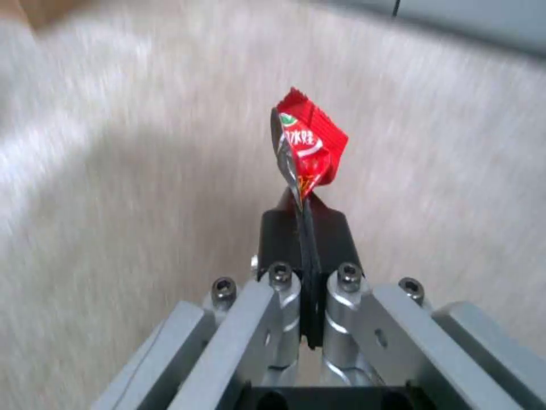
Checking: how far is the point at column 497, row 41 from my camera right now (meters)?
0.480

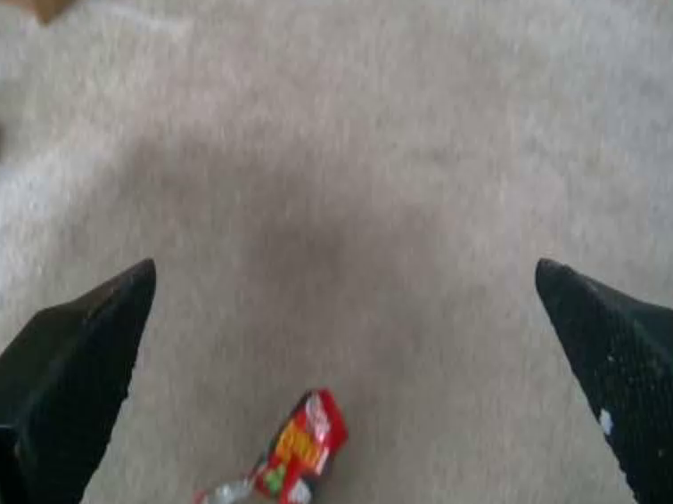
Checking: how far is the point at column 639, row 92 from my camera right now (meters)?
0.431

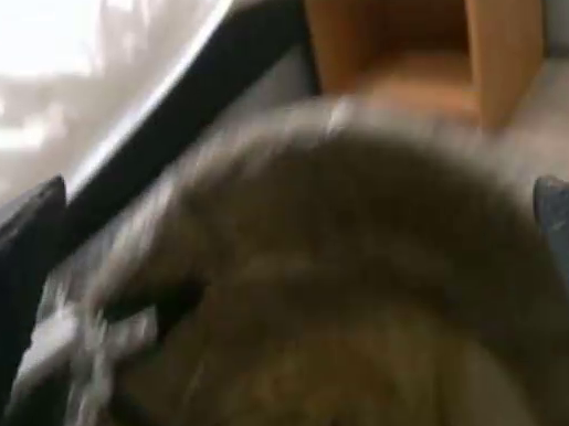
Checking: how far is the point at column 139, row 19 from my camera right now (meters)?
0.839

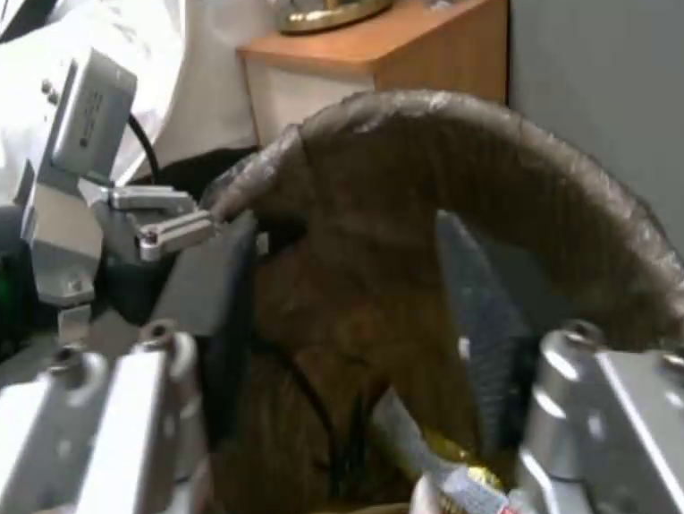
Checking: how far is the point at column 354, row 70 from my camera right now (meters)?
0.584

